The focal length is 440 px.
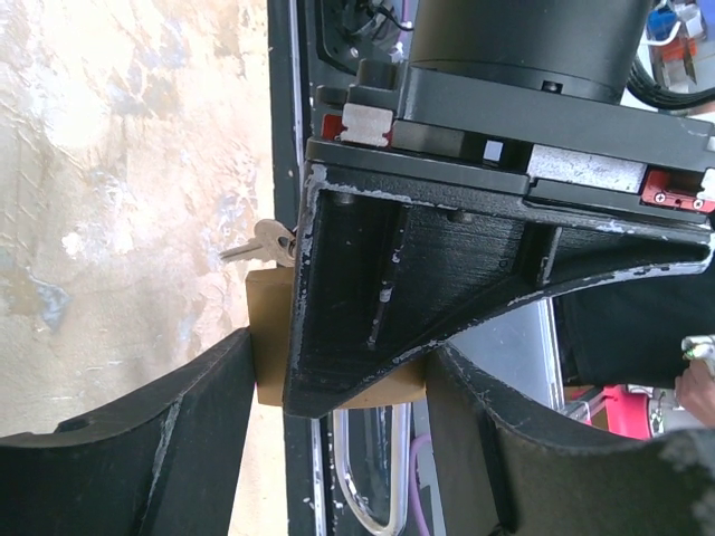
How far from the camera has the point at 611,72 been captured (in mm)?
91

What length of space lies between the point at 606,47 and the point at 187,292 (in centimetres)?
24.2

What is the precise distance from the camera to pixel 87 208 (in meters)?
0.23

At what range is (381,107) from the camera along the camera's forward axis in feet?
0.28

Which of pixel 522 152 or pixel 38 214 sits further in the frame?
pixel 38 214

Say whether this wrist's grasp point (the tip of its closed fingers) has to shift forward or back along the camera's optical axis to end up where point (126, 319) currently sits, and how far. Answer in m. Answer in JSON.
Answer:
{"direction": "forward", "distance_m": 0.086}

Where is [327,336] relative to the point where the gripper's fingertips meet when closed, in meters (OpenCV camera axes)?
(-0.002, -0.007, -0.033)

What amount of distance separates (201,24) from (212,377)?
290 mm

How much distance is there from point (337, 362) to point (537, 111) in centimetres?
7.8

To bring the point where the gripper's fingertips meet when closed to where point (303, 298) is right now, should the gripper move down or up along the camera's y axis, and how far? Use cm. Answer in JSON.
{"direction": "up", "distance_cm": 1.8}

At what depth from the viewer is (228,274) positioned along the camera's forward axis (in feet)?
0.94

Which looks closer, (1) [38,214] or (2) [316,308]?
(2) [316,308]

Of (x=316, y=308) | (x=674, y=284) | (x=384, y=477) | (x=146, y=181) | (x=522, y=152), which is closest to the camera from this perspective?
(x=522, y=152)

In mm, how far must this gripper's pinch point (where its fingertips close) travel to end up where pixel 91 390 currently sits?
149

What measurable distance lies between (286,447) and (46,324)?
171mm

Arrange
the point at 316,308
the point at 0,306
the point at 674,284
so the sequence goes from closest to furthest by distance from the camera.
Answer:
the point at 316,308 < the point at 0,306 < the point at 674,284

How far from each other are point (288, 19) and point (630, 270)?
1.208 feet

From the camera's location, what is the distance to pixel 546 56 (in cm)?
8.7

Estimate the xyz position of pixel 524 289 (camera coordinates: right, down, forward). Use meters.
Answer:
(0.037, 0.004, 0.102)

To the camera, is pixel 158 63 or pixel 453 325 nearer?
pixel 453 325

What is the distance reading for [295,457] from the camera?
0.31 metres

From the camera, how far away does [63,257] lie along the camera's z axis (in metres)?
0.21

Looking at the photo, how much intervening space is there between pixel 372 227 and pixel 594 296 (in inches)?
36.56

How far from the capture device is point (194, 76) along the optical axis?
289 mm

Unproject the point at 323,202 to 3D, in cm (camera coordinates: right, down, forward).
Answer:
(-0.9, -1.5, 9.6)

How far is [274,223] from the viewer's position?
6.10 inches

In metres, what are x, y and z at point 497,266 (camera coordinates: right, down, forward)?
(0.031, -0.001, 0.103)
